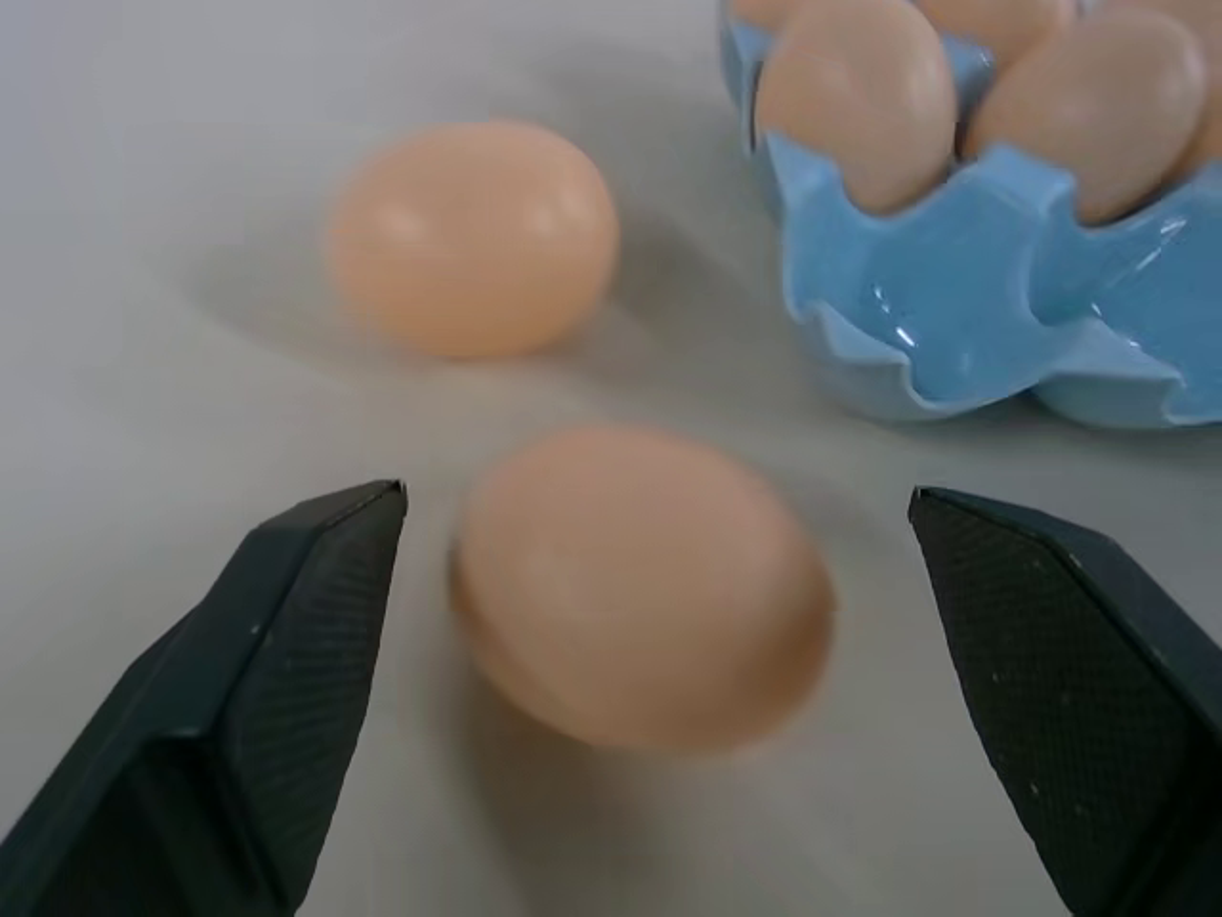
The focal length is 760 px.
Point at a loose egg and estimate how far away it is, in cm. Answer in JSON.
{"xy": [640, 583], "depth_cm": 8.0}
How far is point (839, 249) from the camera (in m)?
0.140
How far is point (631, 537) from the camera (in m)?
0.083
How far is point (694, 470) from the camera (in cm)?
9.4
